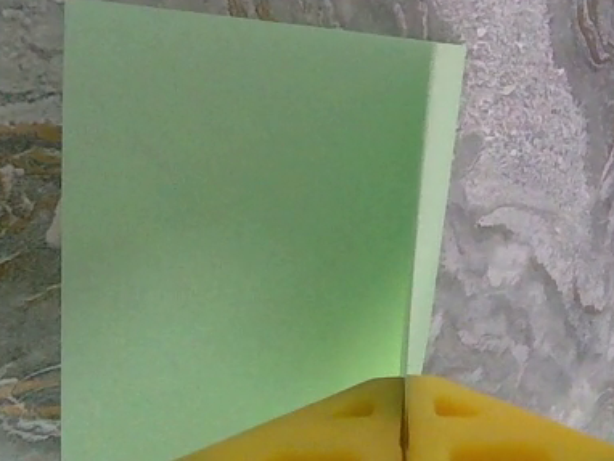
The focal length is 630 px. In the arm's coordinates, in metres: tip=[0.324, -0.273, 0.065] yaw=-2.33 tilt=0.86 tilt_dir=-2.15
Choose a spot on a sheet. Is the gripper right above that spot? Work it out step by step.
Sheet: pixel (224, 269)
Where the gripper would land: (215, 301)
Offset right in the image ≈ -0.012 m
Offset up in the image ≈ 0.019 m
Image right, in the arm's axes = (cos(yaw), sin(yaw)) = (cos(-2.33), sin(-2.33)) = (-0.688, -0.725)
Image up, in the arm's axes = (-sin(yaw), cos(yaw)) = (0.725, -0.688)
Move = offset right × image right + offset up × image up = -0.012 × (-0.688, -0.725) + 0.019 × (0.725, -0.688) = (0.022, -0.004) m
New position = tip + move = (0.324, -0.273) + (0.022, -0.004) = (0.346, -0.277) m
Distance to move = √(0.022² + (-0.004)²) = 0.022 m
Lined up (within 0.02 m)? 0.022 ≥ 0.02, so no
